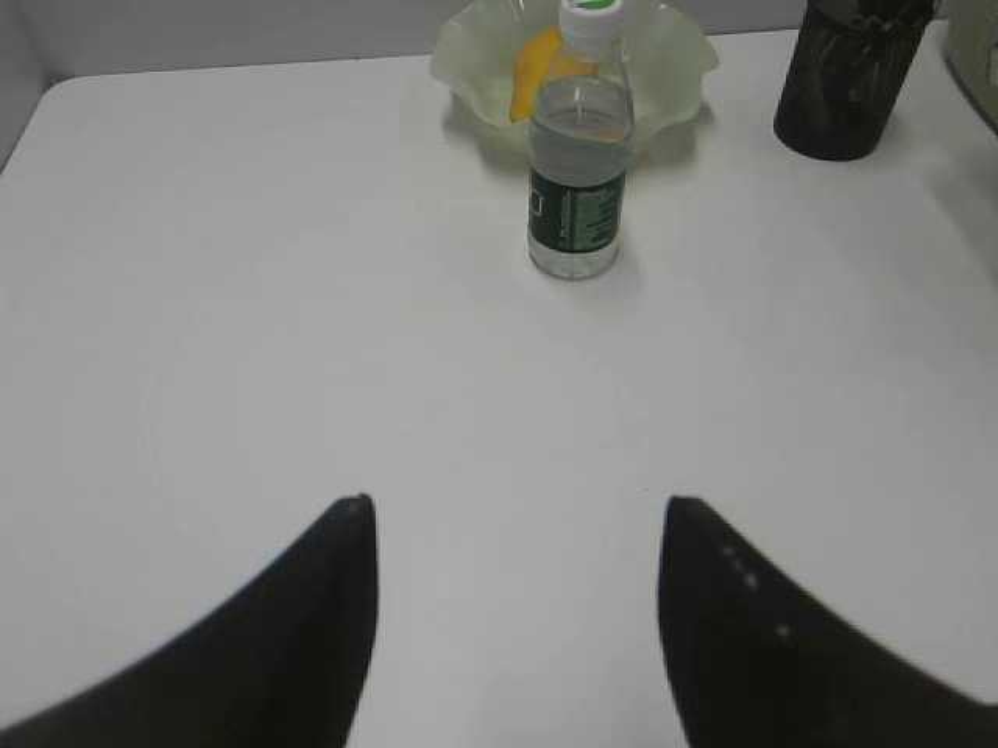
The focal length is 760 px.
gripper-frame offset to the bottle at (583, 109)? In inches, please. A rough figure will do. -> Estimate: 2 inches to the right, 2 inches up and 13 inches forward.
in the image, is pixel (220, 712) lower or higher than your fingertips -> Pixel (220, 712) is lower in the image.
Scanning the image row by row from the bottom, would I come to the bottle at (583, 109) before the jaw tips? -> No.
